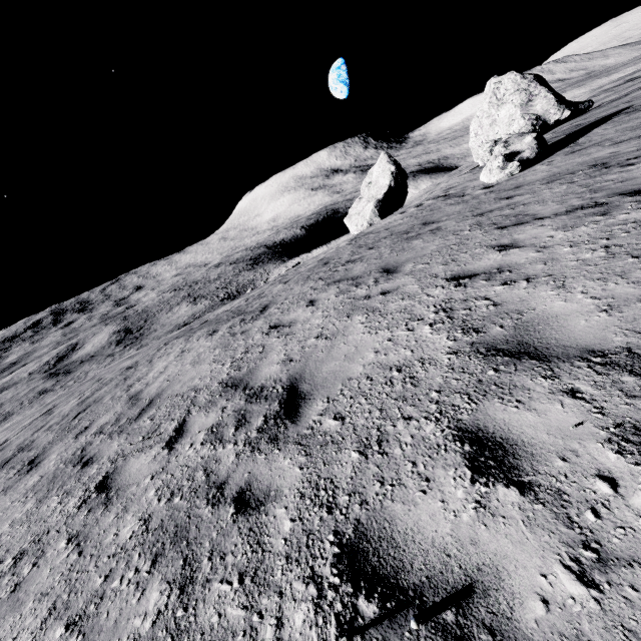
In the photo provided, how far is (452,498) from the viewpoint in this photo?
1979mm

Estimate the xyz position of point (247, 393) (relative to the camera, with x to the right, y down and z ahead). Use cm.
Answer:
(-110, 110, 484)

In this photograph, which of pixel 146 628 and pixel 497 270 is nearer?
pixel 146 628

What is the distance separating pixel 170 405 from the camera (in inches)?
235

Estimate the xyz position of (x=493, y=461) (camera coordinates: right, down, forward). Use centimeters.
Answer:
(111, 91, 207)

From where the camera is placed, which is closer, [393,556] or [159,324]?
[393,556]

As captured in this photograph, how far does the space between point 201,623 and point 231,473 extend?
130 centimetres

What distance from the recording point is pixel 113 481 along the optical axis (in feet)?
14.0

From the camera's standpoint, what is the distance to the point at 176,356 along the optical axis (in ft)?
32.1

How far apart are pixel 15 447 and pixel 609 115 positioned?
24112 mm

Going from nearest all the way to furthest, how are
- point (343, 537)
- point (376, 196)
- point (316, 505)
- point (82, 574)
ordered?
point (343, 537), point (316, 505), point (82, 574), point (376, 196)

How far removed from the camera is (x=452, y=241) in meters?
6.81

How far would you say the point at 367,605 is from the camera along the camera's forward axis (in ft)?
5.53

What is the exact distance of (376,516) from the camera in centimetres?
211

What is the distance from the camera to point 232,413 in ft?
14.7

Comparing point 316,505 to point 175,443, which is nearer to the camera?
point 316,505

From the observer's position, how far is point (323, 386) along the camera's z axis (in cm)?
396

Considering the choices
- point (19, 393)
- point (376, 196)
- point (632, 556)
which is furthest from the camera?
point (19, 393)

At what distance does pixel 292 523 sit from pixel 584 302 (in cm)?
323

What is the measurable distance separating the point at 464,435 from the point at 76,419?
987 cm

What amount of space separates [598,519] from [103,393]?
11831 mm

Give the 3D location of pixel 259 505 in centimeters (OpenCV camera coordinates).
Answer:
(-51, 155, 268)

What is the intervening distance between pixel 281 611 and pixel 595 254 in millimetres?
4554
